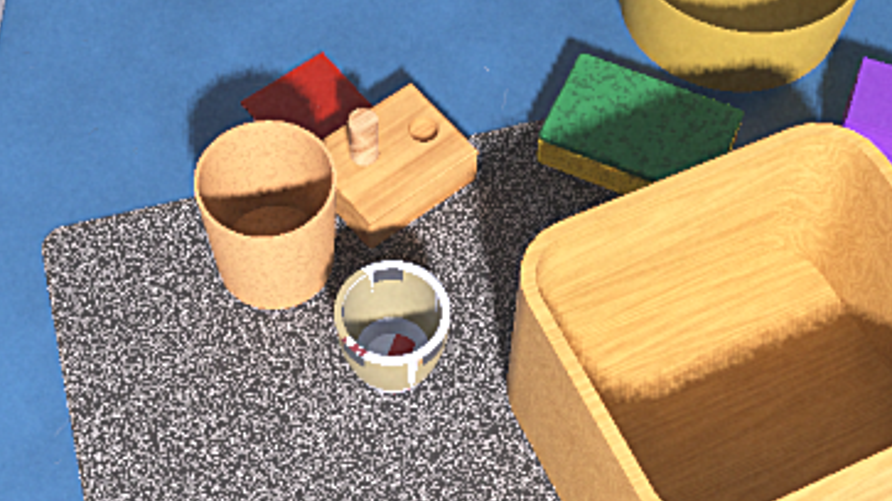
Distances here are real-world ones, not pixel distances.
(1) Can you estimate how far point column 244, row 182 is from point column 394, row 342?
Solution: 11.1 centimeters
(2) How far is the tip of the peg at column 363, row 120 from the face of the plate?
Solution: 2.9 centimeters
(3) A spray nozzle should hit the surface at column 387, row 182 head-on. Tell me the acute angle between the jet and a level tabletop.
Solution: 90 deg
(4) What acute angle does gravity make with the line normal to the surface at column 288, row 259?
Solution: 87 deg
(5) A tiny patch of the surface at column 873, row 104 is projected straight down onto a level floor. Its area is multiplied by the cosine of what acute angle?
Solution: 0 deg
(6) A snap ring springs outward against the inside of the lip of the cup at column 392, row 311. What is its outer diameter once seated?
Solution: 4.7 centimeters
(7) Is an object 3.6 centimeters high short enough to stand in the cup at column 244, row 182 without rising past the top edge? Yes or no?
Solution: yes
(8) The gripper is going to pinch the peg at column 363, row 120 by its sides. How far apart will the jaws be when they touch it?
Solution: 1.5 centimeters
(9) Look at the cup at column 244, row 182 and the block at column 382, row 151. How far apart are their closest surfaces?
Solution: 1.0 centimeters
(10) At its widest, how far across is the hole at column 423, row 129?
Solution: 1.6 centimeters
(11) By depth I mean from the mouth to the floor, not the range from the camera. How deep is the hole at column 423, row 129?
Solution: 0.7 centimeters
